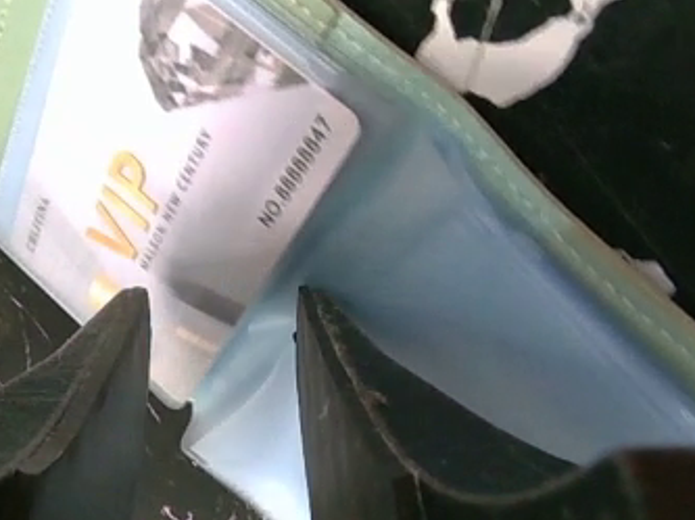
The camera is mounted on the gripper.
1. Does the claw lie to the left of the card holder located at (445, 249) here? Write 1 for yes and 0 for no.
1
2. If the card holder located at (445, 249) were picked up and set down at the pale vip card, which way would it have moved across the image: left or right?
Left
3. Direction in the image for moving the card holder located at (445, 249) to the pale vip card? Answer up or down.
Up
